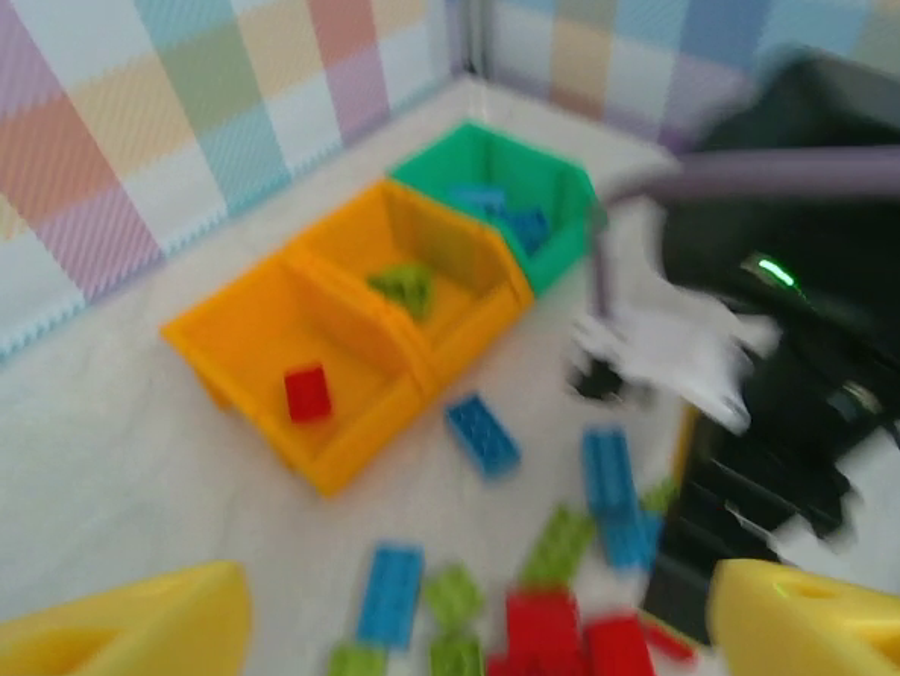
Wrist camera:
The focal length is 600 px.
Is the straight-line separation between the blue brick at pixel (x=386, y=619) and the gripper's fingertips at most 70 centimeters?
Yes.
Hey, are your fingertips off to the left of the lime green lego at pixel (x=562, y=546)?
Yes.
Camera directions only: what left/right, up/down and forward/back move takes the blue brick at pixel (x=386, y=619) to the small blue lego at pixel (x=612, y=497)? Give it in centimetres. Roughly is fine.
Right: 15 centimeters, then up: 7 centimeters, then forward: 4 centimeters.
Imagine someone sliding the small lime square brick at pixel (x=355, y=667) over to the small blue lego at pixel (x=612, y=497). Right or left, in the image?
Right.
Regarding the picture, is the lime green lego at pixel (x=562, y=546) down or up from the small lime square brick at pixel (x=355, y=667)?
Up.
